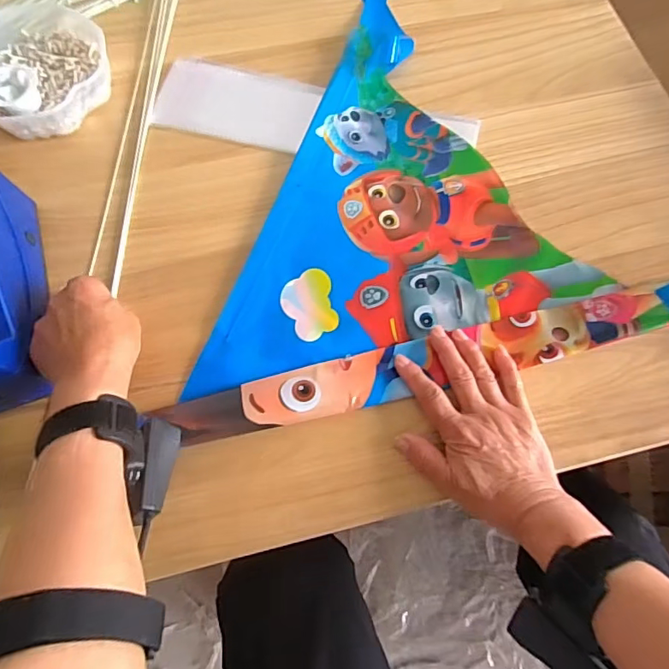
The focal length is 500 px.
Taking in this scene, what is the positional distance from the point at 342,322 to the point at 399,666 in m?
0.65

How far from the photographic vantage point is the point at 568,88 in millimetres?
551

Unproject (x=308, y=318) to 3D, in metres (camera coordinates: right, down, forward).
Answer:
(-0.023, -0.018, 0.466)

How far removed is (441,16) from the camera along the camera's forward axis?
57.6cm

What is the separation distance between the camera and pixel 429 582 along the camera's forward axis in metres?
0.88

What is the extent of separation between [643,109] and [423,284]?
34.2cm

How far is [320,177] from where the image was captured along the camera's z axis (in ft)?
1.67

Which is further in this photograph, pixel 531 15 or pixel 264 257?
pixel 531 15

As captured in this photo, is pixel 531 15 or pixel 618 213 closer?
pixel 618 213

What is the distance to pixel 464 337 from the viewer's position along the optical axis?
1.489ft

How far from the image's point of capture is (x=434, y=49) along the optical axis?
0.56 m

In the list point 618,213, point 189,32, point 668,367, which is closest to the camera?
point 668,367

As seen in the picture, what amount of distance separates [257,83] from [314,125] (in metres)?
0.09

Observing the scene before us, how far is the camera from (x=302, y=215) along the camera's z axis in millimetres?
496

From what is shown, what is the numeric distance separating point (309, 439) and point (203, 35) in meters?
0.48

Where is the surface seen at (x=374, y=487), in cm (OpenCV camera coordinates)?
(3.4, 12.1, 42.8)

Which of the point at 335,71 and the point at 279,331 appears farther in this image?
the point at 335,71

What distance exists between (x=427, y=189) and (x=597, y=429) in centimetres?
27.3

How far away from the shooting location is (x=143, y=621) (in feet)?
0.93

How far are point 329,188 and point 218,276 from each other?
14.4cm

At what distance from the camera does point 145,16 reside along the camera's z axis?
58.3cm

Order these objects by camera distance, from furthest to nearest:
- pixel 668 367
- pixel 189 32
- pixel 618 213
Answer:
pixel 189 32, pixel 618 213, pixel 668 367

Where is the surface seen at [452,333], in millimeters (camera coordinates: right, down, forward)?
(107, -5, 457)
